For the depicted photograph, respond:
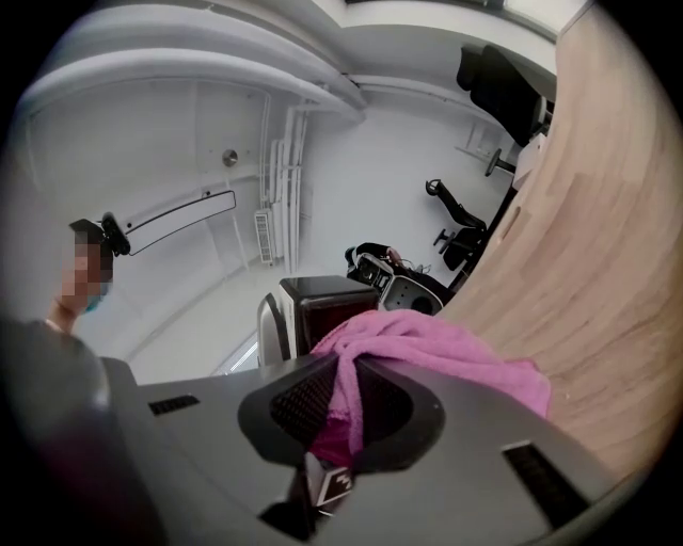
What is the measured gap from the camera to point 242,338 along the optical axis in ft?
7.011

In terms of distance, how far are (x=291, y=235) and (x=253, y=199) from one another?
2.926 ft

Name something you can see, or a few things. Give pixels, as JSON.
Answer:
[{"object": "pink cloth", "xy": [428, 356]}]

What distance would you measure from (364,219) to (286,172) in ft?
4.295

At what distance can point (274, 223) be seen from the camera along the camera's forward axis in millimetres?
2379

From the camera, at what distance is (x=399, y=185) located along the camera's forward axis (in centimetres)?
184.2

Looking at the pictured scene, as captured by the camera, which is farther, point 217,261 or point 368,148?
point 217,261

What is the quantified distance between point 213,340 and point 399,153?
12.037ft

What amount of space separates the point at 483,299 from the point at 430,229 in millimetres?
1859

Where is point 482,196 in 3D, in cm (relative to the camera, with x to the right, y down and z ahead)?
(158.8, -88.1, 140.8)

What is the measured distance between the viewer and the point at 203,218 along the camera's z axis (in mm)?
1328

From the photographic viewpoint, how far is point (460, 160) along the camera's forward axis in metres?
1.343

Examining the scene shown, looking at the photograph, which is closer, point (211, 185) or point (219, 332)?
point (211, 185)

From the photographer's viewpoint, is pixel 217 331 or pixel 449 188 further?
pixel 217 331

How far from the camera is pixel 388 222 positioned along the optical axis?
7.095 feet

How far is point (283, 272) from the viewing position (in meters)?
3.217

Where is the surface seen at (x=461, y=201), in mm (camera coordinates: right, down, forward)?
(1384, -857, 1566)

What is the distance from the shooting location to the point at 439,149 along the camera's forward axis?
55.04 inches
